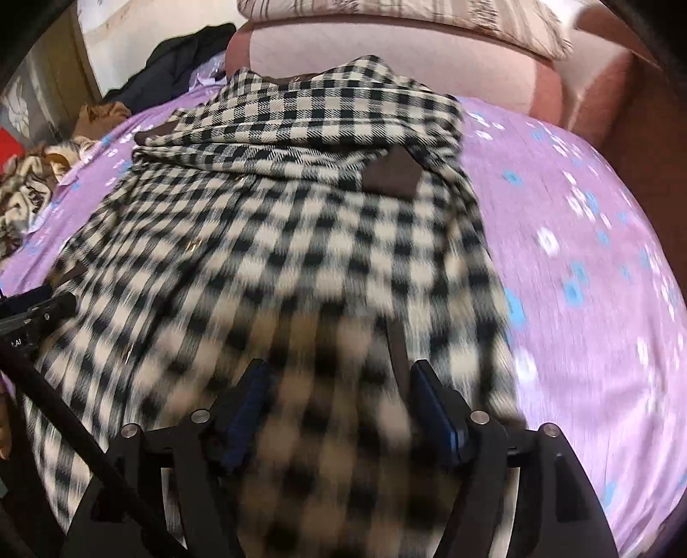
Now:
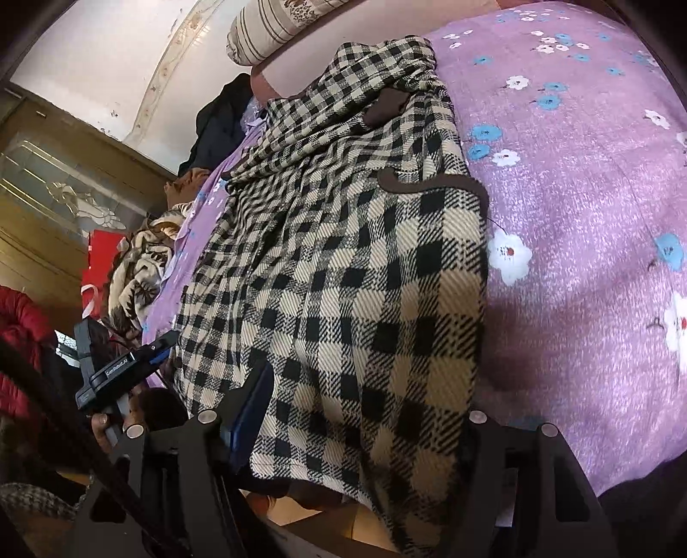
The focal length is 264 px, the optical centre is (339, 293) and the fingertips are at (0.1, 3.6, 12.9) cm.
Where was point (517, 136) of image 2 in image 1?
[538, 334]
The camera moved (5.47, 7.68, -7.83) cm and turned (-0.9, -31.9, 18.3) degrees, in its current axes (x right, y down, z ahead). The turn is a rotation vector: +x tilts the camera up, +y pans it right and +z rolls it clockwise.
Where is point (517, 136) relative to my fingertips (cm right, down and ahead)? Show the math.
Match in image 1: (538, 334)
Lens distortion: too large to triangulate
Depth ≈ 12.1 cm
Right of the camera ≈ 11.7 cm
Down from the camera ≈ -10.4 cm
From the fingertips = (right, down, depth) - fingertips = (11.7, -10.4, 12.1) - (0.1, 3.6, 12.9) = (11.6, -14.0, -0.8) cm
Between the fingers? no
